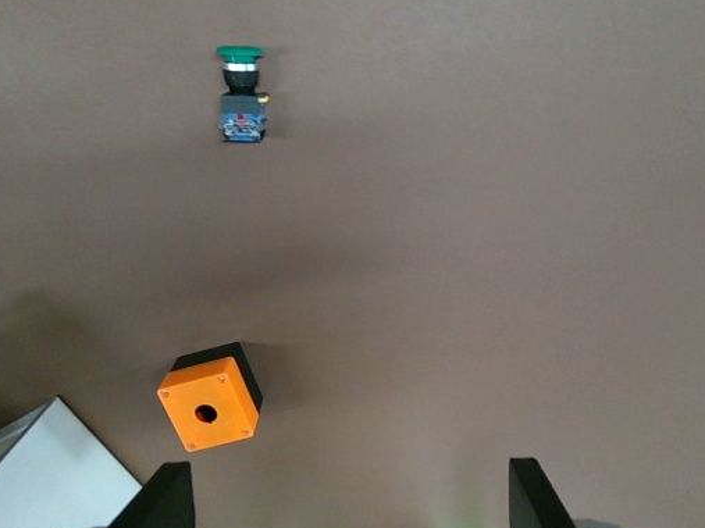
If I drew a straight line from the green button @ (242, 95) to the orange box @ (207, 396), how long would it be? No need to be exact. Don't use digits.
Eleven inches

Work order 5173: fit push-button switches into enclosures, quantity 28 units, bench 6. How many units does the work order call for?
The work order calls for 28 units.

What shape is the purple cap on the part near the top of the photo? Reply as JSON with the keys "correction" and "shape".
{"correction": "the cap is green, not purple", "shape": "round and flat"}

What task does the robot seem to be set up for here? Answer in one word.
Assembly

What is the distance between the camera and the spot at (132, 42)? No need to be exact. Don't use digits.
Nineteen inches

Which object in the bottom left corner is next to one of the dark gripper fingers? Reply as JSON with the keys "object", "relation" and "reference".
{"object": "white angular object", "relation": "next to", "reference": "left gripper finger"}

Check whether the distance from the camera to the orange box @ (207, 396) is below 10 inches. (yes/no)
No

